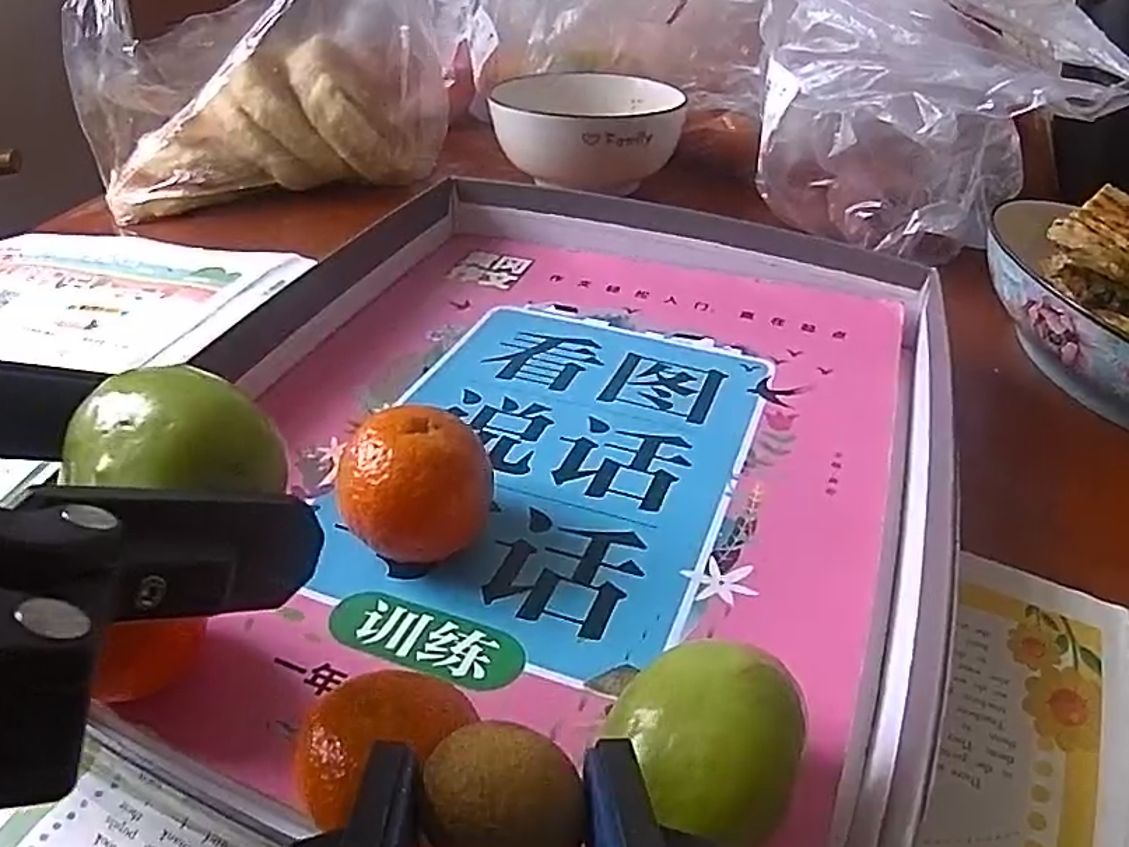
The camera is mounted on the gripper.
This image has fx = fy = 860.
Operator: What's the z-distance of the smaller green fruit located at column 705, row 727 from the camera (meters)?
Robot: 0.145 meters
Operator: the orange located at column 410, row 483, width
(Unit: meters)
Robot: 0.043 meters
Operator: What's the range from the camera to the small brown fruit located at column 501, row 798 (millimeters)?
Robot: 110 millimeters
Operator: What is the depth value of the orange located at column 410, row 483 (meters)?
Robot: 0.211 meters
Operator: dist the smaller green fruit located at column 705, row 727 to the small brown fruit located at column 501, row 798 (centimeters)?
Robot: 4.9 centimeters
